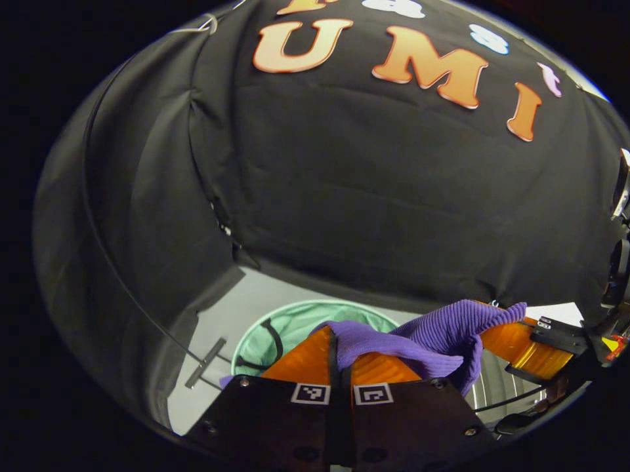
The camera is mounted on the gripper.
Q: Which is closer: the purple knitted garment at pixel column 430, row 341, the small grey bar at pixel column 203, row 362?
A: purple knitted garment
Q: For this image, determine the depth of the spot at pixel column 498, row 151. Answer in inches. No need to be exact. Leave out the unit.
A: 16
Q: Camera distance of the spot at pixel column 327, row 370, in inches? No need to be exact. Leave out the unit.
A: 3
Q: Out of the spot at pixel column 440, row 303 and the spot at pixel column 469, row 196, which is closer in?
A: spot at pixel column 469, row 196
Q: How far do you reckon the purple knitted garment at pixel column 430, row 341 is from the small grey bar at pixel column 203, row 362, in inches? No need to be exact. Leave out the unit.
A: 26
Q: Estimate depth: the spot at pixel column 241, row 155. Answer in inches. No need to be exact. Leave out the unit.
A: 27
Q: What distance separates the spot at pixel column 212, row 329 from the camera, in inches? No need to be exact. Leave out the unit.
A: 24
Q: what is distance of the spot at pixel column 209, row 307 to the camera
Answer in inches. No need to be exact. Leave out the unit.
A: 27
